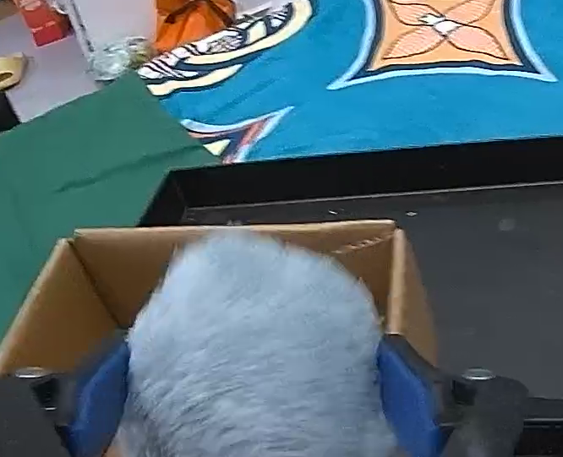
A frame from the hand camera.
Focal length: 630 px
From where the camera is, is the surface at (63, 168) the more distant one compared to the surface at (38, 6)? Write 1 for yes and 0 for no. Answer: 0
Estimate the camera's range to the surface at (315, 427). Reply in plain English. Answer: The depth of the surface at (315, 427) is 11.5 cm.
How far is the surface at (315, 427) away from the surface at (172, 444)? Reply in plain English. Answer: The Euclidean distance from the surface at (315, 427) to the surface at (172, 444) measures 2.7 cm.
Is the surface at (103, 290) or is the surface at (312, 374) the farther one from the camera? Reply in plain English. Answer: Of the surface at (103, 290) and the surface at (312, 374), the one sitting further away is the surface at (103, 290).
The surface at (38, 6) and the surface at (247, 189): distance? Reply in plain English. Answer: The Euclidean distance from the surface at (38, 6) to the surface at (247, 189) measures 184.6 cm.
